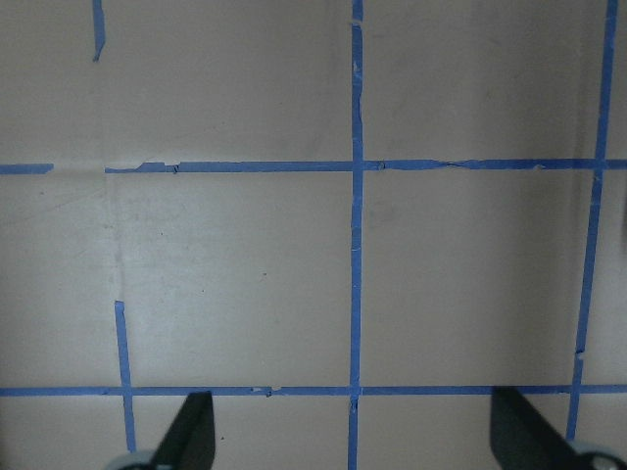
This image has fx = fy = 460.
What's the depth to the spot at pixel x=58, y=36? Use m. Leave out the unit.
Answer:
0.427
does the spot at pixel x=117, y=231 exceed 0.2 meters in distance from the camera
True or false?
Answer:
True.
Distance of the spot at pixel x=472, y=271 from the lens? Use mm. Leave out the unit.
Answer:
466
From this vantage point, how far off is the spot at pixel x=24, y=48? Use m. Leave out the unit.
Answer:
0.429
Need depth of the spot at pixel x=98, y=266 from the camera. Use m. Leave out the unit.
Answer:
0.467
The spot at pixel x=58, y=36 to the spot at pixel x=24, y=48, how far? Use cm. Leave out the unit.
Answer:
3.5
